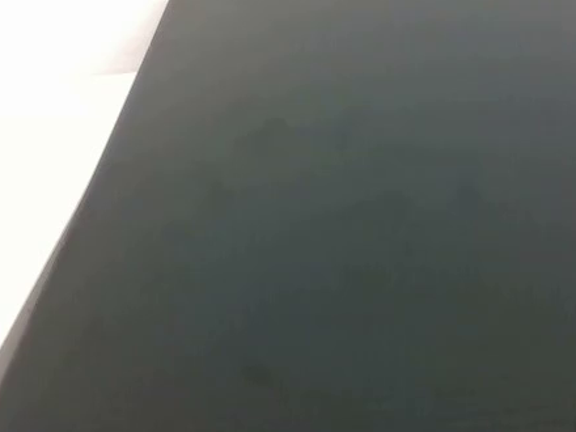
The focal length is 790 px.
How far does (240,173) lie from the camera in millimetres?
352

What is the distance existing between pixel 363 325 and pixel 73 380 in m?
0.098

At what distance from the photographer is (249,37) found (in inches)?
18.16

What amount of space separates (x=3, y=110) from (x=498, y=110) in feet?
1.069

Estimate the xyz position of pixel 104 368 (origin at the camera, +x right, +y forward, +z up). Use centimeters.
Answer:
(-6.2, 27.1, -5.1)

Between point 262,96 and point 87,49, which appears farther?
point 87,49

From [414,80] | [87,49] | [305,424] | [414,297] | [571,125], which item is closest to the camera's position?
[305,424]

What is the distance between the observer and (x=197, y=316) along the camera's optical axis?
28.3cm

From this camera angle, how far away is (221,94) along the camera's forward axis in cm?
41.3

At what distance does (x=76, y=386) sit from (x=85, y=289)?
50 mm

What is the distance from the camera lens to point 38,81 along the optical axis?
0.558 meters

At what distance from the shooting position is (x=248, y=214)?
1.073 feet

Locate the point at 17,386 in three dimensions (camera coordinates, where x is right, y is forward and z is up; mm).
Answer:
(-91, 274, -58)

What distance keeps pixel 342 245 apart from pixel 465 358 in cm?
7.4

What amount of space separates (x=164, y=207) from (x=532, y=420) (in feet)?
0.596

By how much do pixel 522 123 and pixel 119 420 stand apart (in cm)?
20.9

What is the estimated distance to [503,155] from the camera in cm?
32.9

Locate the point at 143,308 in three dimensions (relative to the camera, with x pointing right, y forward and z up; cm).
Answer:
(-5.2, 29.2, -3.4)

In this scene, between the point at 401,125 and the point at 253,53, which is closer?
the point at 401,125

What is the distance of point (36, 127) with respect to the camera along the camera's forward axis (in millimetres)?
502

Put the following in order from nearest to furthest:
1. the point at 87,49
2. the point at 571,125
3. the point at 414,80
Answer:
the point at 571,125 < the point at 414,80 < the point at 87,49

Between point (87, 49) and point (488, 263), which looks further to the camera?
point (87, 49)

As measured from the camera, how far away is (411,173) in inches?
12.98
